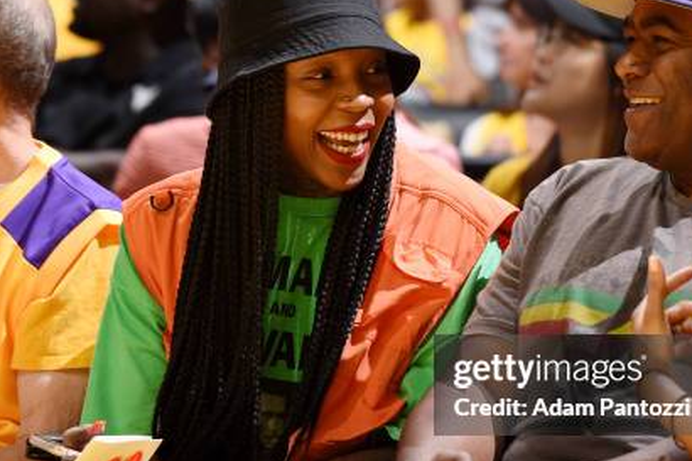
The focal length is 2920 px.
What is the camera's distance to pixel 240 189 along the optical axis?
581 centimetres

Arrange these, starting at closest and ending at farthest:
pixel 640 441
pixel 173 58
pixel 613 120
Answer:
pixel 640 441, pixel 613 120, pixel 173 58

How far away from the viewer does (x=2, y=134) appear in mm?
6552

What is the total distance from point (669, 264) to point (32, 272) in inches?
67.0

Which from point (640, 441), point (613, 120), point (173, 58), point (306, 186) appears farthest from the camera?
point (173, 58)

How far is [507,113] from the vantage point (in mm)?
10244

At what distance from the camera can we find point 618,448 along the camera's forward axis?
5025 millimetres

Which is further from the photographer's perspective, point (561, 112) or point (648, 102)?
point (561, 112)

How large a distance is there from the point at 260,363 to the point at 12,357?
0.67m

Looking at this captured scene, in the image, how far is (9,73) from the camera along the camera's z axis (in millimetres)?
6597

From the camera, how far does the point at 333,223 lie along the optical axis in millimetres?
5846

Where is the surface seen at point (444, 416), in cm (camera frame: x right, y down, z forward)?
(18, 34, 532)

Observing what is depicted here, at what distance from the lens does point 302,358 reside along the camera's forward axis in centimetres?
573

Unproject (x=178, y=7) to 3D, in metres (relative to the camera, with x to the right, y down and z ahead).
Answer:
(-0.60, -0.79, 10.41)

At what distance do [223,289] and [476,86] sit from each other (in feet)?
18.1

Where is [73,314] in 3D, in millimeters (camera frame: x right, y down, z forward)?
(-572, 177, 6118)

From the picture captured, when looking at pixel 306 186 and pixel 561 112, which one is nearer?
pixel 306 186

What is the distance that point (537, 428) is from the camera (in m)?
5.29

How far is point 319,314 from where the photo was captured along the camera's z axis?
5.71 meters

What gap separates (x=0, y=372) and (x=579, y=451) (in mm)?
1543

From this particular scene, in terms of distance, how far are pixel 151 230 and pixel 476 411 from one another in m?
0.90

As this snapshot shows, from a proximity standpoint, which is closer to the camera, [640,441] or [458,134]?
[640,441]

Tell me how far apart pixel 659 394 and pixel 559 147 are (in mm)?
4034
